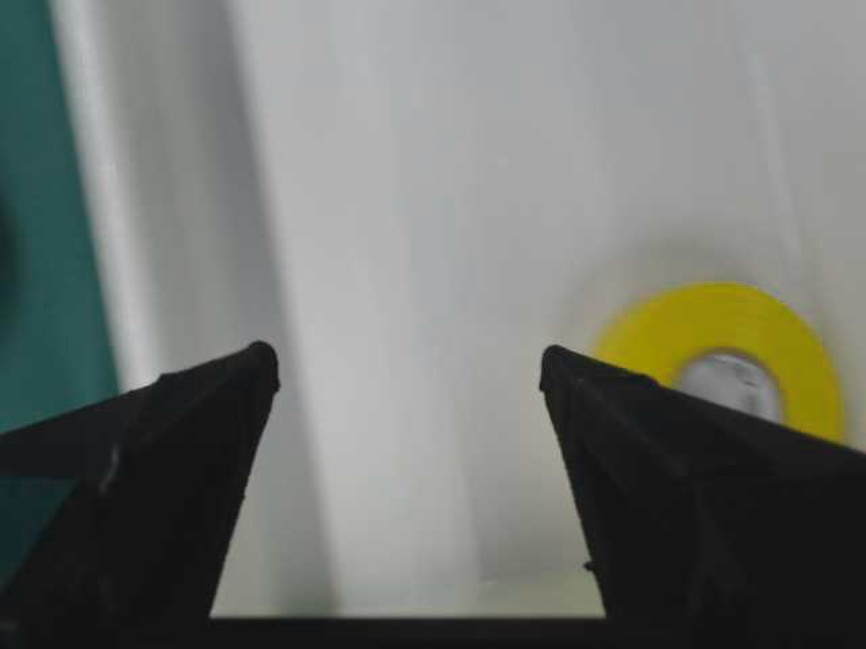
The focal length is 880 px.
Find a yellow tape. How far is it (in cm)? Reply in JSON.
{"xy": [704, 325], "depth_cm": 25.1}
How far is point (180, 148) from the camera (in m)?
0.234
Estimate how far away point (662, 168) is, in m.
0.271
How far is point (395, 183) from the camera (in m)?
0.255
